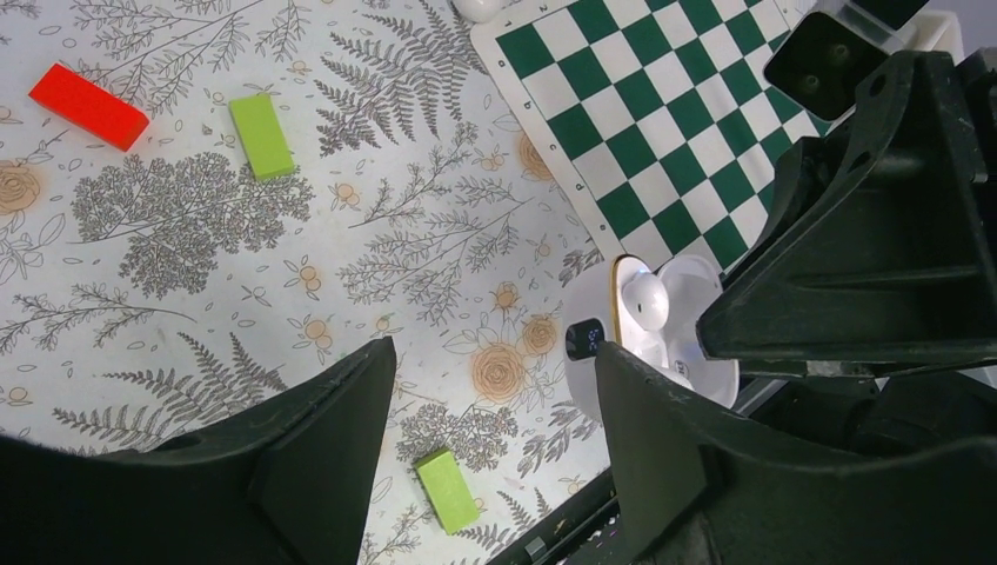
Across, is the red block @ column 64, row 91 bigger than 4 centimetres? No.
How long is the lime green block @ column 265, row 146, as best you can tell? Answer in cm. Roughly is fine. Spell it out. Five centimetres.
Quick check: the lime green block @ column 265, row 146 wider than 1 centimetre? Yes.
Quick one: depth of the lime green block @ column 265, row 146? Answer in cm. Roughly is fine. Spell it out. Thirty-two centimetres.
